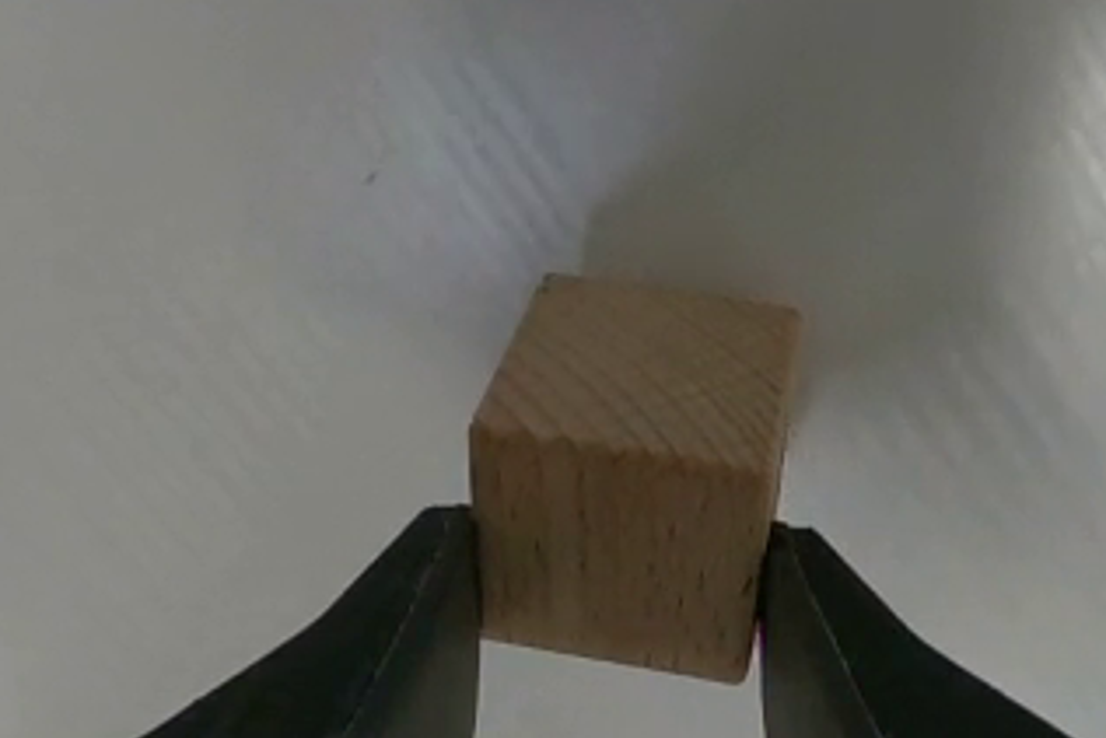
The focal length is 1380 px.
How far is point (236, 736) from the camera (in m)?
0.09
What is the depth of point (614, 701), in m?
0.20
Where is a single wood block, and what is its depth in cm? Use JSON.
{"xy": [631, 470], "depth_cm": 13.1}
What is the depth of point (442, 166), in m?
0.16
